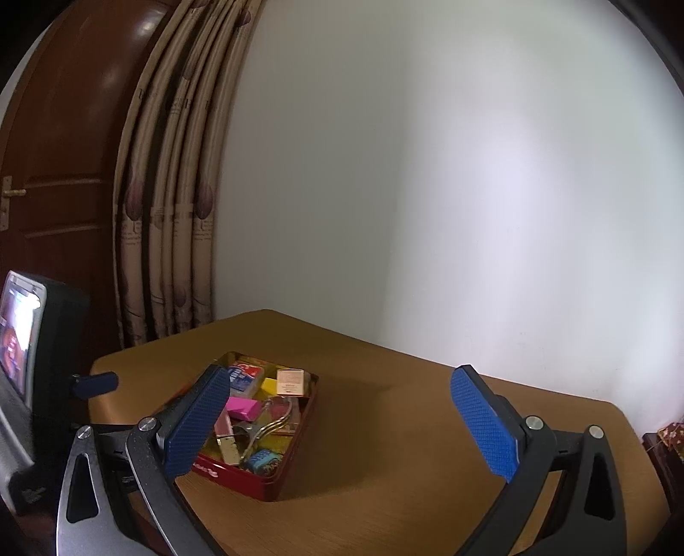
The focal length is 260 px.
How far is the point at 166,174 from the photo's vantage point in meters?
0.69

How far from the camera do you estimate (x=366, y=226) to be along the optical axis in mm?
670

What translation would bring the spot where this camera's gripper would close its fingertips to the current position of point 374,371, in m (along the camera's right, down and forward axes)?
(0.070, 0.146, 0.409)

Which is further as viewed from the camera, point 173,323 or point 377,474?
point 173,323

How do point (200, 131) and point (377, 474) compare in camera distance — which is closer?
point (377, 474)

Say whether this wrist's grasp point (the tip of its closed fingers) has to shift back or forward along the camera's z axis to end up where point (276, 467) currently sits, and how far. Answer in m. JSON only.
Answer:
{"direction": "forward", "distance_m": 0.099}

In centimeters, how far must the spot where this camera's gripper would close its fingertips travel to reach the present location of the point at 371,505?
21.4

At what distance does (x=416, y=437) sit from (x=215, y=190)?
3.346ft

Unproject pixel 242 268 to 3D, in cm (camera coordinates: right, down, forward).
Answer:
(-35.2, -6.4, 89.2)

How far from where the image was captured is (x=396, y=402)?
0.42 meters

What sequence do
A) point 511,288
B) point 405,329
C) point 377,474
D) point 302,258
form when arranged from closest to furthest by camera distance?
point 377,474 < point 511,288 < point 405,329 < point 302,258

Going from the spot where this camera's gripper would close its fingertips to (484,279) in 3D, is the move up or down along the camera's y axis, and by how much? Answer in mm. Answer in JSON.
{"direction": "up", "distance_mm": 52}

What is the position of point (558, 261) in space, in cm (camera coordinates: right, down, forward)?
(51.6, -5.9, 46.0)

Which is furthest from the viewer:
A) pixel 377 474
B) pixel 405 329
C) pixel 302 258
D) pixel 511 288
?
pixel 302 258

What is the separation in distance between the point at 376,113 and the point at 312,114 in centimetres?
21.5

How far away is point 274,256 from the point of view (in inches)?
32.23

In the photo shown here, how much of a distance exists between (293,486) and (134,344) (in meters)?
0.85

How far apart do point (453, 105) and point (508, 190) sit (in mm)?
260

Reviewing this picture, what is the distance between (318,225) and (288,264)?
0.517 feet

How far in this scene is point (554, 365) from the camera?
48.2 centimetres

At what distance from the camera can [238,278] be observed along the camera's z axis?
91.0 centimetres

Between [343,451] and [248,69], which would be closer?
[343,451]

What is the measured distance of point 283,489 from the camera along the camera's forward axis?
0.707 feet

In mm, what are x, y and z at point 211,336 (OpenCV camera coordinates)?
(-320, 124, 586)

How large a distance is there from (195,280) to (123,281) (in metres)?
0.30

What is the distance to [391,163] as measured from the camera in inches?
24.04

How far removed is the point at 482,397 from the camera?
0.08 m
